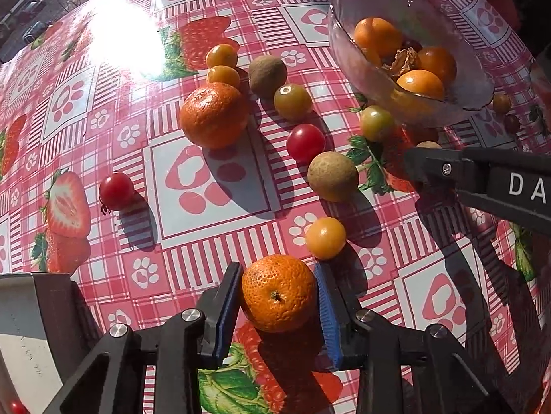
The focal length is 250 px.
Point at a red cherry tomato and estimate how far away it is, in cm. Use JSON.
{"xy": [306, 141], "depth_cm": 12.6}
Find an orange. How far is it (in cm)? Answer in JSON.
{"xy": [277, 286], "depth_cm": 9.7}
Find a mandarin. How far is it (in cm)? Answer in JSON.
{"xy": [377, 35], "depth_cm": 13.2}
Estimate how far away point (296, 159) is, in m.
0.134
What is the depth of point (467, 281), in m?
0.126
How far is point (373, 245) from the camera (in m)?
0.132
